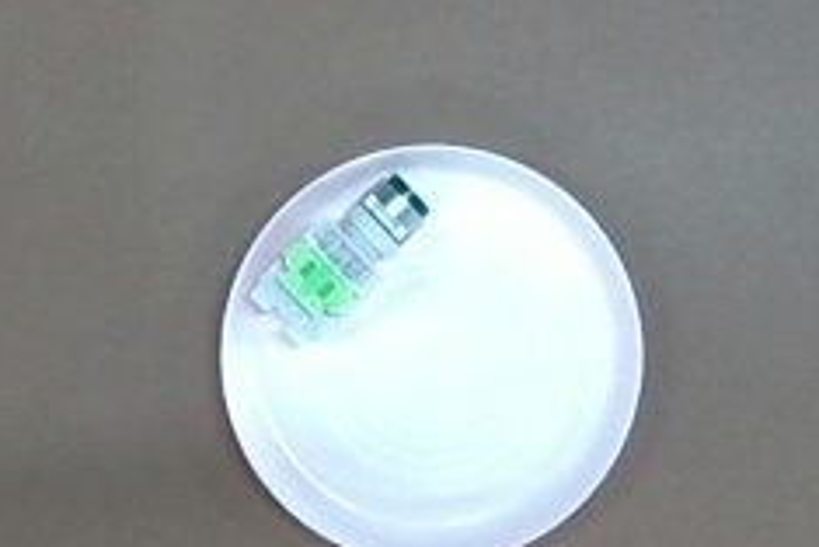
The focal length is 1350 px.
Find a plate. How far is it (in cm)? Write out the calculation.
Location: (440, 430)
Endpoints: (221, 357), (643, 357)
Span in pixels = 643 − 221 = 422 px
Physical span ≈ 18.6 cm
Depth = focal length × physical span ÷ span in pixels = 1350 × 18.6 ÷ 422 = 59.5 cm
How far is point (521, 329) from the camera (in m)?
0.602
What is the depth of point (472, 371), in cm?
60.5
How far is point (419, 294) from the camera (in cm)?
60.3
